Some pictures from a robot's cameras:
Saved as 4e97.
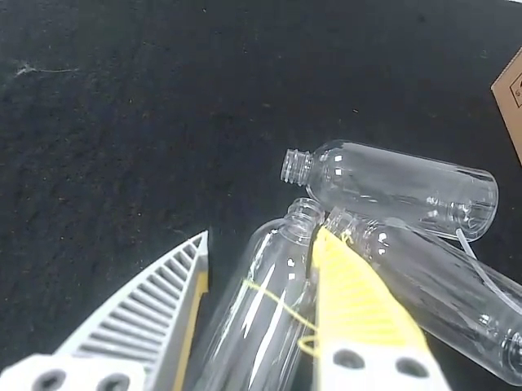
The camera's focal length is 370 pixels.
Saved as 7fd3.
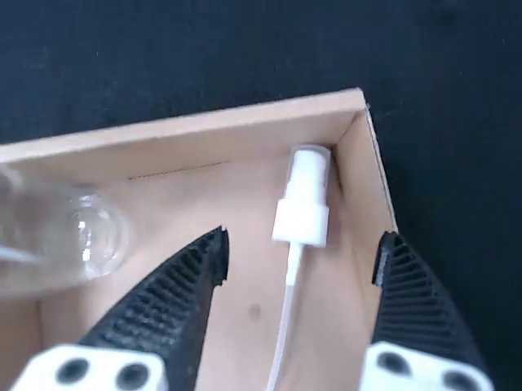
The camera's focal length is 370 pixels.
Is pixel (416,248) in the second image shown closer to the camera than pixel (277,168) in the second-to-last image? Yes
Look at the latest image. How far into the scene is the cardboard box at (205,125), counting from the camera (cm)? 14.0 centimeters
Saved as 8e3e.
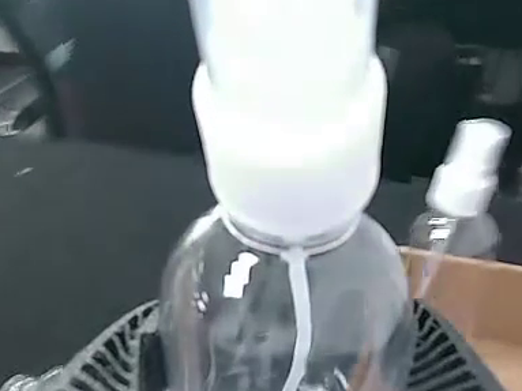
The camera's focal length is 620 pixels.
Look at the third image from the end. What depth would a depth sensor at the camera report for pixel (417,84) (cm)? 31.1 centimeters
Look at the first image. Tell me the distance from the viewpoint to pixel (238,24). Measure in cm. 31.6 centimeters
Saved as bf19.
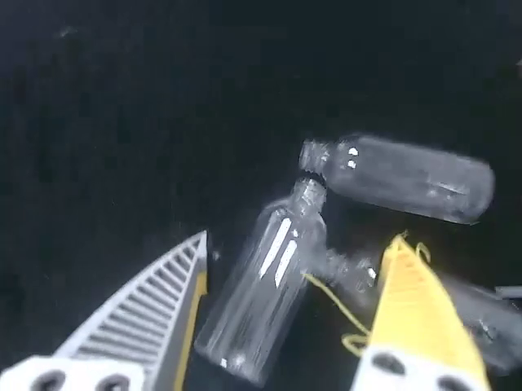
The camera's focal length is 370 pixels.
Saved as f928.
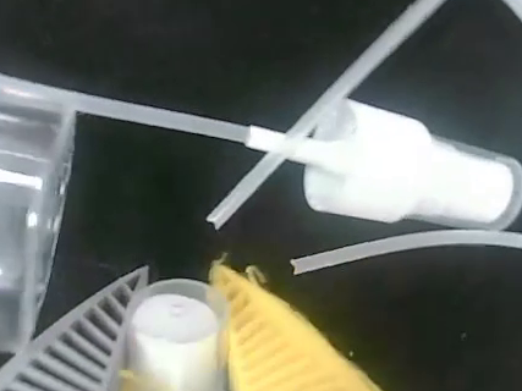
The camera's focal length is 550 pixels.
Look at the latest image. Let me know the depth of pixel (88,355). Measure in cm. 9.7 centimeters
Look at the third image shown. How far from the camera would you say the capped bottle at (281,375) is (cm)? 10.2 centimeters
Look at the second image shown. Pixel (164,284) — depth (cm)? 10.3 centimeters
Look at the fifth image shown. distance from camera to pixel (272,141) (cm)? 13.3 centimeters
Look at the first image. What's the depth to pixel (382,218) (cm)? 19.3 centimeters
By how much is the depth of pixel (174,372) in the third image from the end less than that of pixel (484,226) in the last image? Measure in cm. 3.1 centimeters
